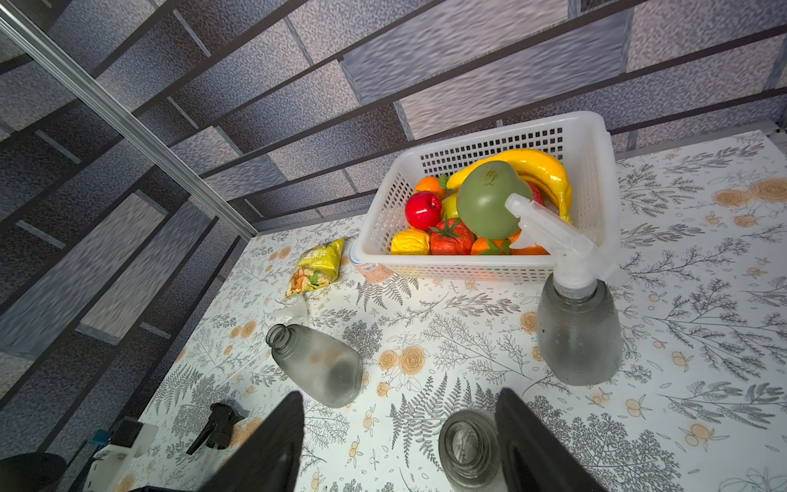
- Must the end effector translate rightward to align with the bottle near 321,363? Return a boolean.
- False
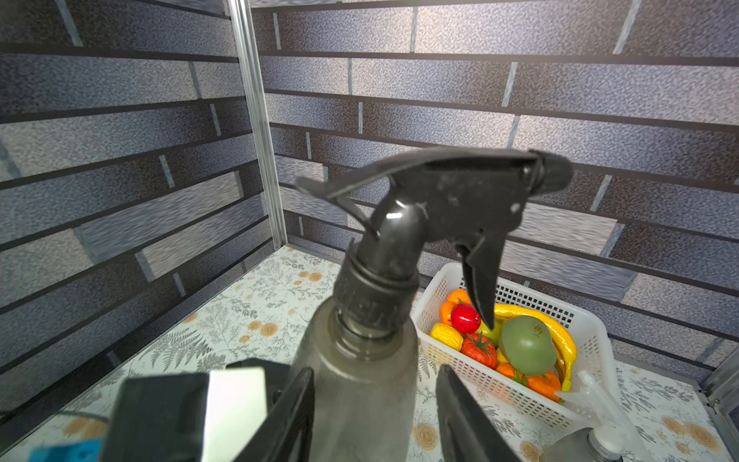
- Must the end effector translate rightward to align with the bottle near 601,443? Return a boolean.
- True
